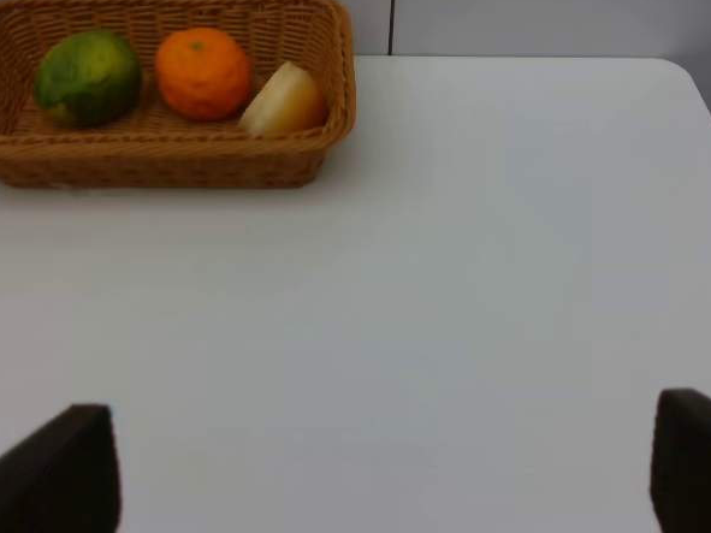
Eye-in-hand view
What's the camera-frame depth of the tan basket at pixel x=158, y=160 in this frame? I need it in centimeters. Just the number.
49.5
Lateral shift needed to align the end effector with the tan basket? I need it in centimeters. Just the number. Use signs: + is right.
-14.0
